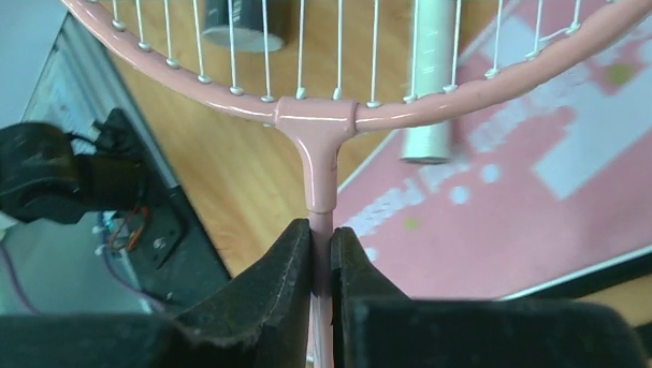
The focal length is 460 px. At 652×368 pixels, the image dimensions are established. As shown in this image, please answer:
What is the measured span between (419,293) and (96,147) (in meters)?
0.426

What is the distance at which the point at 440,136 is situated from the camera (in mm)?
274

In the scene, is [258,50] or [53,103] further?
[53,103]

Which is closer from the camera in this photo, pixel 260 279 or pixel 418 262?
pixel 260 279

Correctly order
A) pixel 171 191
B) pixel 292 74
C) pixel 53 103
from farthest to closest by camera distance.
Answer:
pixel 53 103 > pixel 171 191 > pixel 292 74

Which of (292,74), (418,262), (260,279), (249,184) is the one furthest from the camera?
(249,184)

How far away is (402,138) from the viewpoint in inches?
12.16

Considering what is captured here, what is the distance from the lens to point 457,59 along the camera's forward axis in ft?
0.948

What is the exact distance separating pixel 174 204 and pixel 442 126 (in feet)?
1.026

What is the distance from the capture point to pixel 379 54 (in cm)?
34.0

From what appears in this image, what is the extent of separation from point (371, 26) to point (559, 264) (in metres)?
0.212

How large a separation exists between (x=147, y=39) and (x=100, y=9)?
0.447 metres

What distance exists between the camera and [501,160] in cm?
27.1

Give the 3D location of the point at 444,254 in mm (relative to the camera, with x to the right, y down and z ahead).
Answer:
(75, 45, 291)

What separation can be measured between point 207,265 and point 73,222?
0.459ft

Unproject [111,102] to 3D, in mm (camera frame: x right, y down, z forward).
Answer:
(-266, -101, 577)

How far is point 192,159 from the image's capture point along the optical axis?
1.555 ft

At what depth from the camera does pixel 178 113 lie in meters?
0.491

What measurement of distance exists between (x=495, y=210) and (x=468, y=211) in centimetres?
1.7

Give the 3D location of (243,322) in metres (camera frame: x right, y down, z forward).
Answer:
(-0.013, 0.022, 0.074)

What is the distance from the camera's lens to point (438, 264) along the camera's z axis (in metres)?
0.294

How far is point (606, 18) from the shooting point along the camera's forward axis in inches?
3.70

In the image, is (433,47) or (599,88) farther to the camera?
(433,47)
